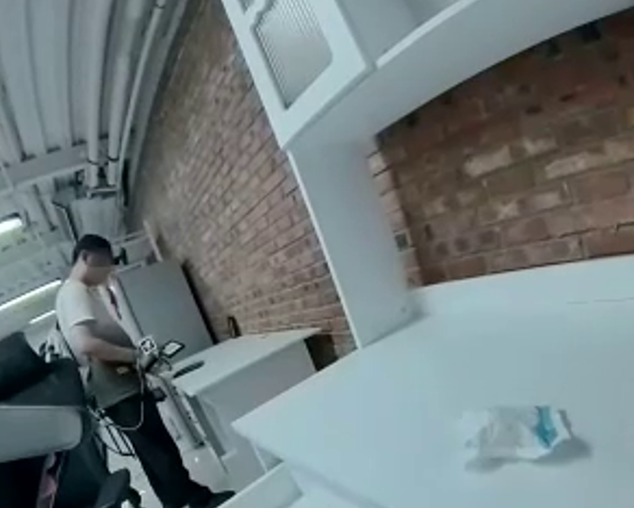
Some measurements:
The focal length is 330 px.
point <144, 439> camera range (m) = 1.368
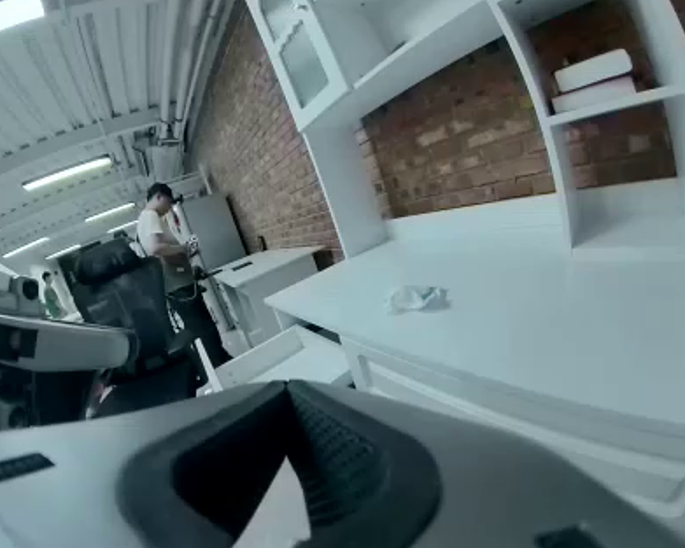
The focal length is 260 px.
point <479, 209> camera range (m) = 0.795
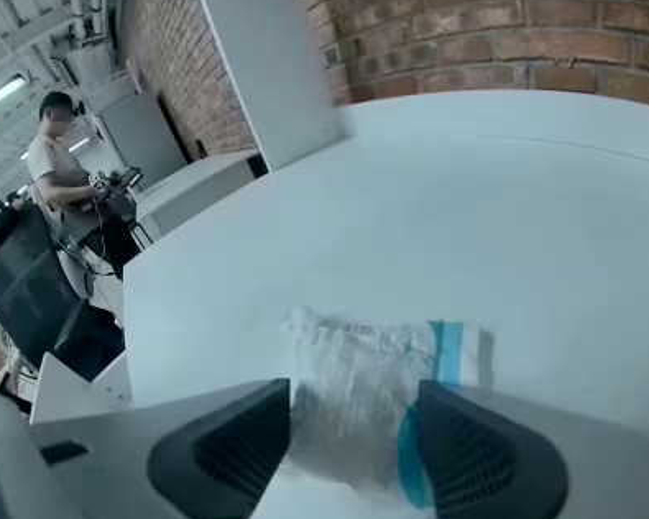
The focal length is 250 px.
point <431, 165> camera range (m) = 0.324
